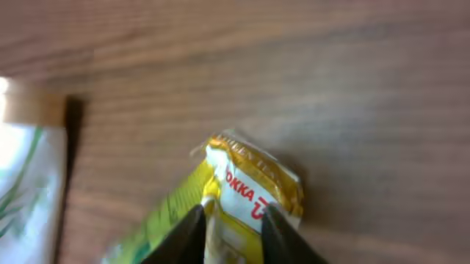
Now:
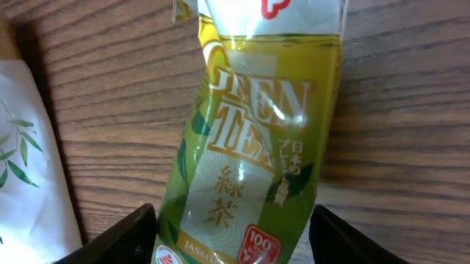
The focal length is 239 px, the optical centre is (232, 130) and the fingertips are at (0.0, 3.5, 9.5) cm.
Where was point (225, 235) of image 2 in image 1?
out of view
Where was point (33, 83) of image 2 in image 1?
[65, 150]
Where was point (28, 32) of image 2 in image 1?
[77, 108]
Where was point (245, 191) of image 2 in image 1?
out of view
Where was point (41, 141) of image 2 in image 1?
[50, 200]
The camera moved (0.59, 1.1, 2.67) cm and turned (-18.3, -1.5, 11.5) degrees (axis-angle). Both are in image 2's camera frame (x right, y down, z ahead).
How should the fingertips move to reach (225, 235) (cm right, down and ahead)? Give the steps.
Match in image 1: out of view, so can't triangulate
Estimated depth ≈ 7.7 cm
Right of the camera = (x - centre x) * depth / focal length = (225 - 232) * 7.7 / 239 = -0.2 cm
Down from the camera = (y - centre y) * depth / focal length = (235 - 130) * 7.7 / 239 = 3.4 cm
Offset = (right, down, depth) - fingertips = (-0.2, 3.4, 7.7) - (0.0, 3.5, 9.5) = (-0.2, -0.1, -1.8) cm
Would the fingertips close on that exact spot? yes
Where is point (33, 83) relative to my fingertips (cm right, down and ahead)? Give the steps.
Match in image 1: (65, 150)
Lens distortion: small
With the camera's turn undone = (65, 150) rotated by (18.3, 1.5, -11.5) degrees = (73, 106)
Disparity in x = 73 - 33 = 40 px
Pixels from centre = 73 - 232 = -159 px
Depth = (focal length * move right - pixels from centre * move ahead) / disparity = (239 * 0.59 - (-159) * 2.67) / 40 = (141.01 - (-424.53)) / 40 = 565.54 / 40 = 14.1 cm
Right of the camera ≈ -11.9 cm
Down from the camera ≈ -2.8 cm
Offset = (right, down, depth) - fingertips = (-11.9, -2.8, 14.1) - (0.0, 3.5, 9.5) = (-11.9, -6.3, 4.6) cm
Would the fingertips close on that exact spot? no
